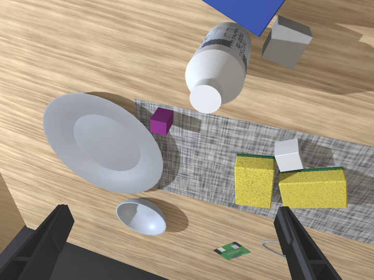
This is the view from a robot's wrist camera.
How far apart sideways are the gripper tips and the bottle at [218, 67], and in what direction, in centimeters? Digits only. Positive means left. -3.6
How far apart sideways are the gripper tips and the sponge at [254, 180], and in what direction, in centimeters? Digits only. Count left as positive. -11.8
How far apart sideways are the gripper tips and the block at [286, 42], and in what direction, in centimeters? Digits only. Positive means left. -11.5
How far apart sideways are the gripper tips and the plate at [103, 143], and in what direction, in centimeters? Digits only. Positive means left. 16.8
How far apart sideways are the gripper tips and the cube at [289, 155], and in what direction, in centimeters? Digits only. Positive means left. -15.7
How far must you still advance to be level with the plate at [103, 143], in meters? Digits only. 0.330
